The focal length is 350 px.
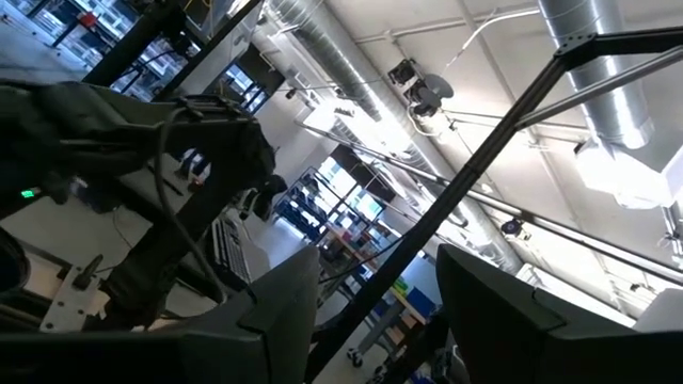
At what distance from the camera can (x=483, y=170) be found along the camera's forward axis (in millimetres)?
735

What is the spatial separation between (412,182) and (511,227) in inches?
63.07

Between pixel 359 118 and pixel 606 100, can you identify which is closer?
pixel 606 100

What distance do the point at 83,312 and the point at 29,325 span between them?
3.04 inches

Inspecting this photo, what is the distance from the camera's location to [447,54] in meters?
3.428

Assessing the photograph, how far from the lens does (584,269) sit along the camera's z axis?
4.684 metres

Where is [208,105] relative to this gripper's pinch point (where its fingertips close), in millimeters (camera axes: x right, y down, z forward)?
(-163, -121, 278)

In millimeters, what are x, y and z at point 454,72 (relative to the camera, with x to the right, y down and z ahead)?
(1133, -1275, 3553)

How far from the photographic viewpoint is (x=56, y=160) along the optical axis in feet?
0.771

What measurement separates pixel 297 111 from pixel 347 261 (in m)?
2.464

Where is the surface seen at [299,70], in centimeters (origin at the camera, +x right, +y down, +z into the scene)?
(-67.7, -188.1, 521.0)

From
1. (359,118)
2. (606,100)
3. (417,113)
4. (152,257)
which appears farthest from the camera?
(359,118)

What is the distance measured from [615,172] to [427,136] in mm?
2672

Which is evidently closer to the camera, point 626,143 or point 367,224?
point 626,143

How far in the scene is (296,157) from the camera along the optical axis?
210.38 inches

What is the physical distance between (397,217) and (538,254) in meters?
2.203

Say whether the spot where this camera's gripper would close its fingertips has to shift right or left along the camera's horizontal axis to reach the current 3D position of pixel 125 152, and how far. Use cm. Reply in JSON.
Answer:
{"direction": "left", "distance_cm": 18.5}

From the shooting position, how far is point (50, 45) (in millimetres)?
4335

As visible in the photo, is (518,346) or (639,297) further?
(639,297)

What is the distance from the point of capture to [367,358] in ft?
14.609

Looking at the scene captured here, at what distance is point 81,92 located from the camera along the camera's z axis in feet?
0.876

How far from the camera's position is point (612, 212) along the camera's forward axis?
3.457 metres

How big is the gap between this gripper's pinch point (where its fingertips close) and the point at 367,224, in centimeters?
536.7

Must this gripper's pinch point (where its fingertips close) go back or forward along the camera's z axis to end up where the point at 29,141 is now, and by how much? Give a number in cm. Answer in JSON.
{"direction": "forward", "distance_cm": 11.5}

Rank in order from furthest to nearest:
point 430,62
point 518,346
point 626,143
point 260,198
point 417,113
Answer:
point 260,198 → point 417,113 → point 430,62 → point 626,143 → point 518,346

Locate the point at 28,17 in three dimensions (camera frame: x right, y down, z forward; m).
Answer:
(-3.878, -2.185, 4.218)

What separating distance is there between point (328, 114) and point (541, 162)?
10.130 ft
